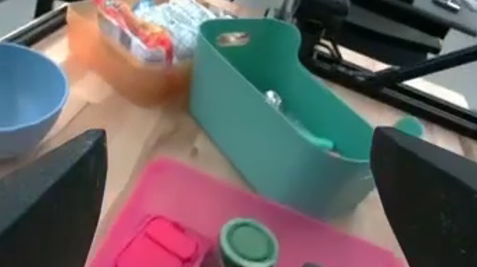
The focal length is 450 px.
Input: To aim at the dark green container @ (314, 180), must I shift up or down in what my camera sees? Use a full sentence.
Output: Aiming the end effector at the dark green container @ (314, 180) requires, in the camera image, a move down.
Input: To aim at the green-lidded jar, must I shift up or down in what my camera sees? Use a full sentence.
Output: Aiming the end effector at the green-lidded jar requires, in the camera image, a move down.
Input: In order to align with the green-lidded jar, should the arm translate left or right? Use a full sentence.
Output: In this image, the green-lidded jar sits on the gripper's right.
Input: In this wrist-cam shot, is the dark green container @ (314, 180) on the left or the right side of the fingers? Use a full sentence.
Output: The dark green container @ (314, 180) is positioned to the gripper's right.
